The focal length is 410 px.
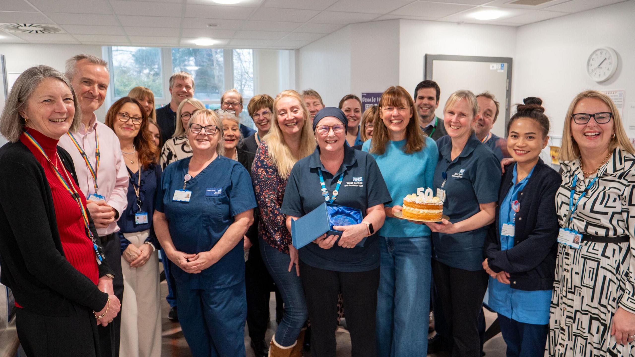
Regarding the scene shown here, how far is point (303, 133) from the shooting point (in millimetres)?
2705

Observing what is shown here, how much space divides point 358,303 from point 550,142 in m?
5.02

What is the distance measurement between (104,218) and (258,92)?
9.37m

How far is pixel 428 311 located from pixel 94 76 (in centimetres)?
235

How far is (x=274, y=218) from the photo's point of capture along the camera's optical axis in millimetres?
2467

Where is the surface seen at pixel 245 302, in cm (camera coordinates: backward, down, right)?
(-251, 76, -44)

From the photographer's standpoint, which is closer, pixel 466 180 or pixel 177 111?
pixel 466 180

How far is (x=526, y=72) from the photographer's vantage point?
252 inches

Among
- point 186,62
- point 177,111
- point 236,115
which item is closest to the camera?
point 177,111

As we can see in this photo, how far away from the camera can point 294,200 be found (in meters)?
2.29

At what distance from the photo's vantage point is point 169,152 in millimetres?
3088

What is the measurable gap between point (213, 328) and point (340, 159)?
1242mm

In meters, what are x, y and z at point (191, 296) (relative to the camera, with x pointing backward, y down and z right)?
(-2.41, 0.69, -0.74)

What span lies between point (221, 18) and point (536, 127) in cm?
490

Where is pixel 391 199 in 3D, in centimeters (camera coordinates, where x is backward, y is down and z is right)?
(-225, 12, 40)

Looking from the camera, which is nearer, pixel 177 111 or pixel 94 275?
pixel 94 275

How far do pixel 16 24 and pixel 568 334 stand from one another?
7641 millimetres

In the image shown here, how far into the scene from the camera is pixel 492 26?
6422mm

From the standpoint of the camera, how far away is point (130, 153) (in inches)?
105

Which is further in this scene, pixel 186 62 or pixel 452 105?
pixel 186 62

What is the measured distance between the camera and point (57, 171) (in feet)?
5.32

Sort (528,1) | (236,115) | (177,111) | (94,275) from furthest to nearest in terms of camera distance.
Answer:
(528,1), (236,115), (177,111), (94,275)

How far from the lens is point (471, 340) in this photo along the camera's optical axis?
7.93 ft
